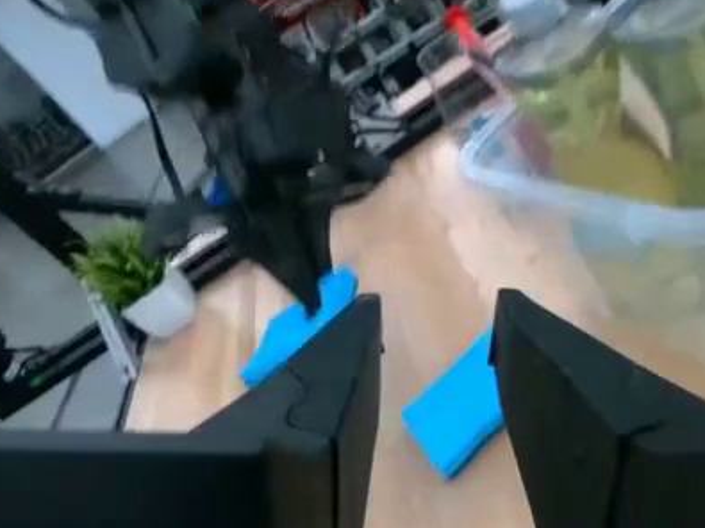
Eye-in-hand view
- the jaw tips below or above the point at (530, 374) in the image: above
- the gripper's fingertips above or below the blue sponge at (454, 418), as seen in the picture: above
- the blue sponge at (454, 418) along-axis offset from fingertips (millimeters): 218
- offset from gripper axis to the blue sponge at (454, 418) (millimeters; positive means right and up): +41, -207
